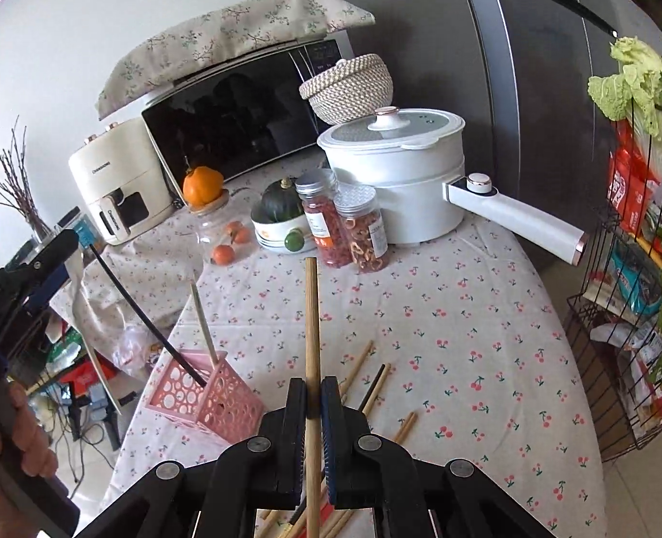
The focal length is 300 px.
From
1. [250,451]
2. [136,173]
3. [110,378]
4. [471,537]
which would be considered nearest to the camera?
[471,537]

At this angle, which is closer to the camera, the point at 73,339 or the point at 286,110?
the point at 286,110

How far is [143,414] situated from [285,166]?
602mm

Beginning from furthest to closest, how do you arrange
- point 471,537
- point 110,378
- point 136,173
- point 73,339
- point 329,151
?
point 110,378, point 73,339, point 136,173, point 329,151, point 471,537

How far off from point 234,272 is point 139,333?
373mm

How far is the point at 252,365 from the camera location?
0.363m

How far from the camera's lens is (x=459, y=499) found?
1.81 inches

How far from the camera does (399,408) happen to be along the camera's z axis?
10.70 inches

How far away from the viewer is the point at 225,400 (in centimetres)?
25.2

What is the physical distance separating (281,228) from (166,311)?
0.448 meters

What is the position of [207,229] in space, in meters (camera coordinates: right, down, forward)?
(-0.234, -0.081, 0.531)

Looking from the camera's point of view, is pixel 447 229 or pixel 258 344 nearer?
pixel 258 344

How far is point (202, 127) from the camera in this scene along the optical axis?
1.754 feet

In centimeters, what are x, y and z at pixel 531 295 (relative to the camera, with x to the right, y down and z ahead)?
(26.7, 2.5, 32.9)

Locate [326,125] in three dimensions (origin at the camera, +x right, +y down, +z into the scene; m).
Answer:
(-0.007, -0.336, 0.633)

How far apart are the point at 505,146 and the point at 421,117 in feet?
0.668

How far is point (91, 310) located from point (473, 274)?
90.6cm

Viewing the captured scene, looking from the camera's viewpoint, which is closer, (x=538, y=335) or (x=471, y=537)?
(x=471, y=537)

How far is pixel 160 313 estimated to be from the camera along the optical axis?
2.252 ft

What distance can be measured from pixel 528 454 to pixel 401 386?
0.157 metres

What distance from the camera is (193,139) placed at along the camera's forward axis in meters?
0.540

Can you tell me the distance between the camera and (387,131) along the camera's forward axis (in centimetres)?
40.1

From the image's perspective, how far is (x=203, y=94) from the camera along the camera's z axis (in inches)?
19.45
